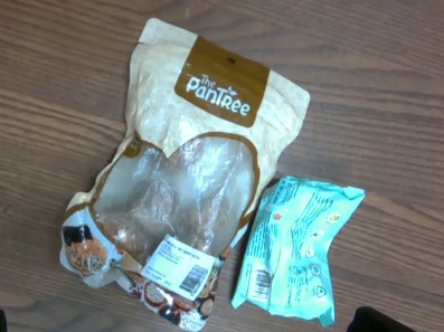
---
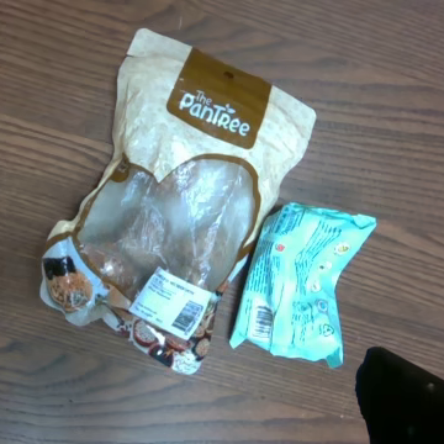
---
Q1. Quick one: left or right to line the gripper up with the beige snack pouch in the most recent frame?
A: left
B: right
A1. A: left

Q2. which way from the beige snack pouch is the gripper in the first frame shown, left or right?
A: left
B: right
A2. B: right

